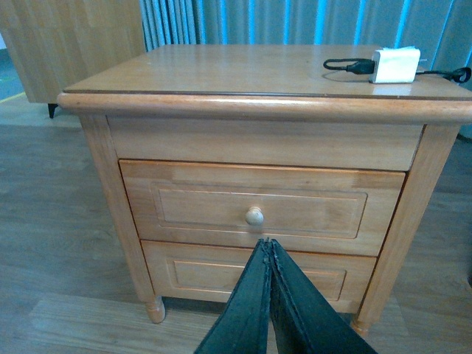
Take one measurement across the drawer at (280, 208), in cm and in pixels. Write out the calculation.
Physical span ≈ 36.1 cm
Opposite edges: (130, 201), (391, 214)
Span in the image = sqrt((391 - 130)^2 + (214 - 201)^2) = 261 px
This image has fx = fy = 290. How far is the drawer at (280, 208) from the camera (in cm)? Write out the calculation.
Distance from the camera = focal length * physical span / span in the image = 290 * 36.1 / 261 = 40.1 cm
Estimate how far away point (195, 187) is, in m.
0.398
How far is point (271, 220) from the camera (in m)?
0.412
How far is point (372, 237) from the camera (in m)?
0.407
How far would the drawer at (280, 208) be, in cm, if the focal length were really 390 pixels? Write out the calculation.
Distance from the camera = focal length * physical span / span in the image = 390 * 36.1 / 261 = 53.9 cm
